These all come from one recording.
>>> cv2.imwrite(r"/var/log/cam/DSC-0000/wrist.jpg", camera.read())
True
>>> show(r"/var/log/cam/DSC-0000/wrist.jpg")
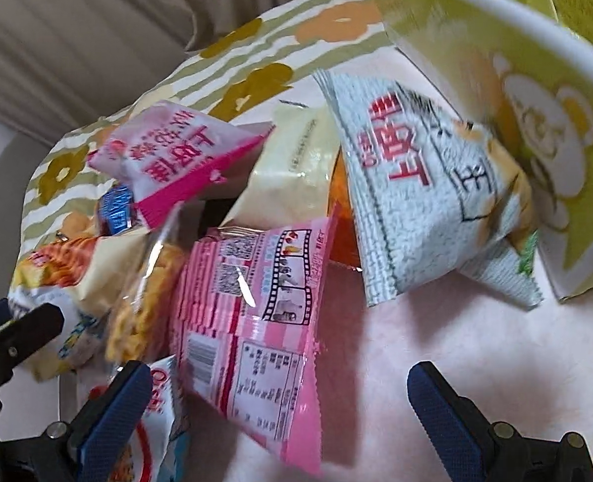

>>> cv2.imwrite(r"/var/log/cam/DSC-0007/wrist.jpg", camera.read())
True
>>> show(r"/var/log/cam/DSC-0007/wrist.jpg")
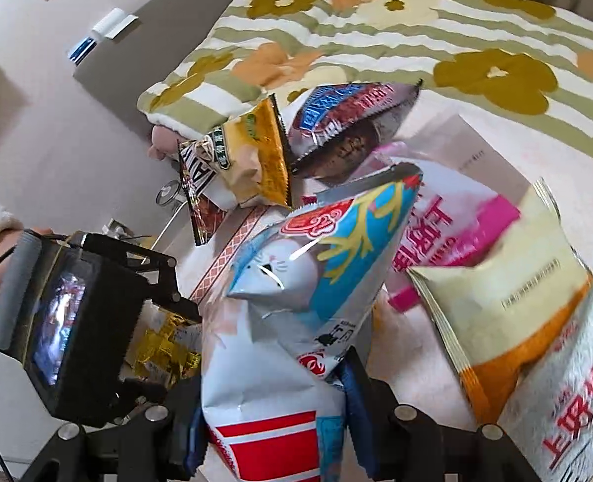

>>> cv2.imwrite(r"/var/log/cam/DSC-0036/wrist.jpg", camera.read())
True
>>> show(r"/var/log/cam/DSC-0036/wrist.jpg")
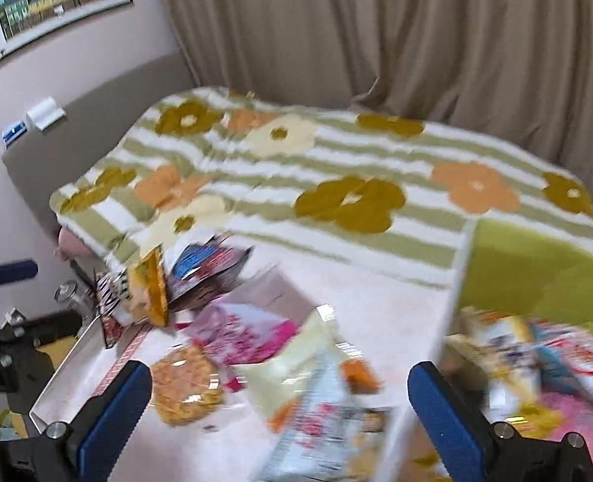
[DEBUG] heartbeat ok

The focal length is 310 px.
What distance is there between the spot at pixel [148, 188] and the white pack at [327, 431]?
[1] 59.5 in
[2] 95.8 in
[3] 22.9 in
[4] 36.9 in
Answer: [4] 36.9 in
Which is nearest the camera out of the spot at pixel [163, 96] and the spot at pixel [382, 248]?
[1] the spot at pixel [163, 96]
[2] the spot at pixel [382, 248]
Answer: [2] the spot at pixel [382, 248]
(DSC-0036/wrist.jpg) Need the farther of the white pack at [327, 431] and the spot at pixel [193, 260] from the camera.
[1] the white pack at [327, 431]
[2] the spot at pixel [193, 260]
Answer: [2] the spot at pixel [193, 260]
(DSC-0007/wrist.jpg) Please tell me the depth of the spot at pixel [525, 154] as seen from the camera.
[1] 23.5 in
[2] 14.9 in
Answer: [2] 14.9 in
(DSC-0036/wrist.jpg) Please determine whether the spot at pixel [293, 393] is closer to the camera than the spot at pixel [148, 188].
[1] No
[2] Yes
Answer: [2] Yes
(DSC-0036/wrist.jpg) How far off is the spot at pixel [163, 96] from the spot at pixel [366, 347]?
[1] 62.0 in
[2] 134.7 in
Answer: [1] 62.0 in
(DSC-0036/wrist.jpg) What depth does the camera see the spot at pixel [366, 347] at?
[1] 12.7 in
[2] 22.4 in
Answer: [1] 12.7 in
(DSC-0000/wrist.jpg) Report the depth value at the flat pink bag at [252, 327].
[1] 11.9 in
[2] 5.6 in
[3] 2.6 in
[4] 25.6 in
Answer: [2] 5.6 in
